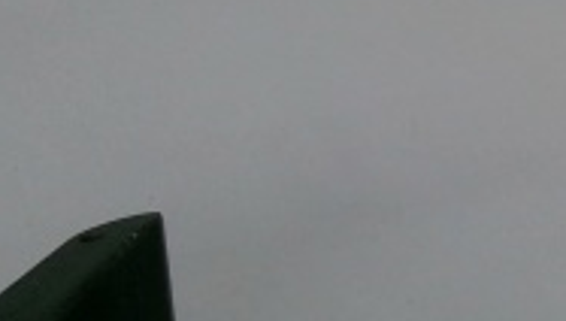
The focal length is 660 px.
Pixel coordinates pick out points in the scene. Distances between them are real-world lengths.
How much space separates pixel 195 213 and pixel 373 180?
0.187ft

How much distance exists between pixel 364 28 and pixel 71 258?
0.211 meters

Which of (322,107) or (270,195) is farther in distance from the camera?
(322,107)

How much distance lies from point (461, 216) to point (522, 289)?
31 mm

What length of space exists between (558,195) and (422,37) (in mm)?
95

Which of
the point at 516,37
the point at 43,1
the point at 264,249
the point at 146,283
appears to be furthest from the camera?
the point at 43,1

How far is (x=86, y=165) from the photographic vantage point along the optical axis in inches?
8.77

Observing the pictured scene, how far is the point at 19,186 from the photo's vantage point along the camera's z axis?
21.7 centimetres

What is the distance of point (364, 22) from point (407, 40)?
0.021 m

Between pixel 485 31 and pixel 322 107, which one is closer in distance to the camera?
pixel 322 107

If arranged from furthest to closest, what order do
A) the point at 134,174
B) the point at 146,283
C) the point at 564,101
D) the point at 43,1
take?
1. the point at 43,1
2. the point at 564,101
3. the point at 134,174
4. the point at 146,283

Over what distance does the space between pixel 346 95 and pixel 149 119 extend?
7.0 centimetres

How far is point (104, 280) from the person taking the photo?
80 mm

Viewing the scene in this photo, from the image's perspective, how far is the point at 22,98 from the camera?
0.812ft

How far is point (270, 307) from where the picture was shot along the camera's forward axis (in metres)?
0.181

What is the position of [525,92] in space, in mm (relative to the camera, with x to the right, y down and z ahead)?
(93, -26, 243)

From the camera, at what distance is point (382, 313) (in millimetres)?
178

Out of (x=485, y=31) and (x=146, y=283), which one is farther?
(x=485, y=31)

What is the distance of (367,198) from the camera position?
0.681ft

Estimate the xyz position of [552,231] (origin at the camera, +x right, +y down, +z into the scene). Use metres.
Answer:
(0.084, 0.022, 0.194)

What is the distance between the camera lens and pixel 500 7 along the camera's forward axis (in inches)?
11.22

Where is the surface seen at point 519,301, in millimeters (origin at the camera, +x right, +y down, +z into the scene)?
(67, 40, 177)

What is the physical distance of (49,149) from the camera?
22.9 cm
